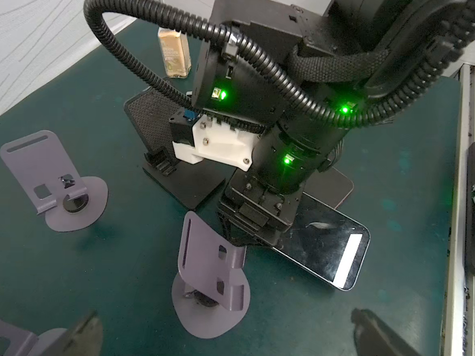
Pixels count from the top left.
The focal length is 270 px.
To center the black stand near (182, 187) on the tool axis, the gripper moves 6 centimeters to the left and 10 centimeters down.
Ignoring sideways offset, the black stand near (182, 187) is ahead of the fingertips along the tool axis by 27 centimeters.
